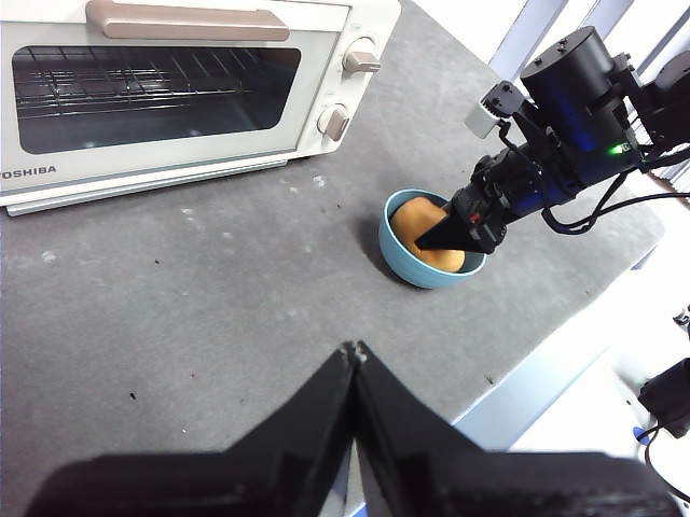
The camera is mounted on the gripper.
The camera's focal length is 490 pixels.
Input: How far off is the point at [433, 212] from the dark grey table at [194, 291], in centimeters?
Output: About 25.1 cm apart.
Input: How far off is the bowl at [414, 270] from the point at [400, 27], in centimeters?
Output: About 70.7 cm apart.
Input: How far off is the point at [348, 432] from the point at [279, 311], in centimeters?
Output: About 33.6 cm apart.
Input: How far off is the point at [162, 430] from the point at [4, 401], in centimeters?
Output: About 9.9 cm apart.
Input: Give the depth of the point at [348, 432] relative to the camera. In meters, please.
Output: The depth is 0.110 m.
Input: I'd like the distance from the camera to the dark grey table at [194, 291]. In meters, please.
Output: Its depth is about 0.419 m.
